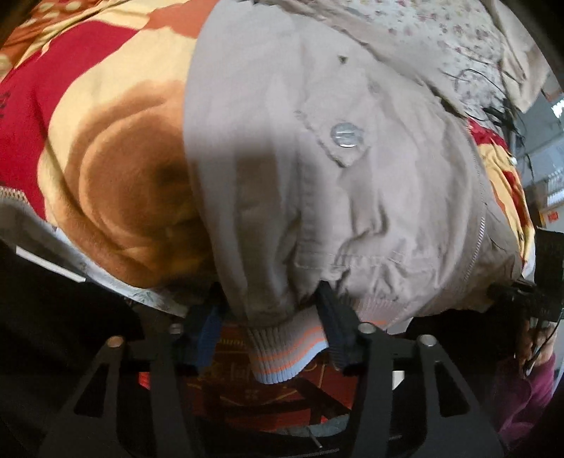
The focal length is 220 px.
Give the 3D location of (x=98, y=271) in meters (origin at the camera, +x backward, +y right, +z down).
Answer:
(-0.111, -0.118, 0.028)

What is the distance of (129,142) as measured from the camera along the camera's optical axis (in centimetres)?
8.2

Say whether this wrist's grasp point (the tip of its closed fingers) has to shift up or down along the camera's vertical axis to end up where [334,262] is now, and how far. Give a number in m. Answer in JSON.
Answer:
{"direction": "up", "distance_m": 0.019}

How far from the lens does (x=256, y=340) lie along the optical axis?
102 mm

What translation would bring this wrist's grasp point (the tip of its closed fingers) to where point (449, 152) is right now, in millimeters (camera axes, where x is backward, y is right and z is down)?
(-8, 162, -106)

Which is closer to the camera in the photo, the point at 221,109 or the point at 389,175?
the point at 221,109

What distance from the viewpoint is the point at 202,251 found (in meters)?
0.103

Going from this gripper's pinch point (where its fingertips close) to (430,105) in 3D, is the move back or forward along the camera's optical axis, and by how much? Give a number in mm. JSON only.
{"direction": "forward", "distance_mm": 23}

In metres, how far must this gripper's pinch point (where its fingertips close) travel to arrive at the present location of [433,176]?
0.150

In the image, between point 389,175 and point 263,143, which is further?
point 389,175

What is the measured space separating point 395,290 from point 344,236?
0.053m

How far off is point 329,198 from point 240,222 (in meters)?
0.045

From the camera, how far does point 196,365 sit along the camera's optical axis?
0.200 ft

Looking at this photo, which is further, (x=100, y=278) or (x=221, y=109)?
(x=100, y=278)

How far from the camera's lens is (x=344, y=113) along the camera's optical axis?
0.106 meters

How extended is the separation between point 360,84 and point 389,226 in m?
0.094

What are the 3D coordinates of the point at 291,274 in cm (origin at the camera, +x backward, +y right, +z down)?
(-10.0, 0.9, 2.0)

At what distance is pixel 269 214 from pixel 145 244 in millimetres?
64

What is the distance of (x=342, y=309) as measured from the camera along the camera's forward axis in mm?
88

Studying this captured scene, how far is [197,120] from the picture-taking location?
8.6 centimetres

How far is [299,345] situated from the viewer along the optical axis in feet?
0.363

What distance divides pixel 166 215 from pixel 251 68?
8.9 centimetres

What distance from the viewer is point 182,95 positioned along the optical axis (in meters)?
0.093

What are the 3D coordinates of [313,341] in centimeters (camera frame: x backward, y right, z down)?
(-12.0, 2.6, 6.8)

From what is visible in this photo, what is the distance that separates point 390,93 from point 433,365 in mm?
192
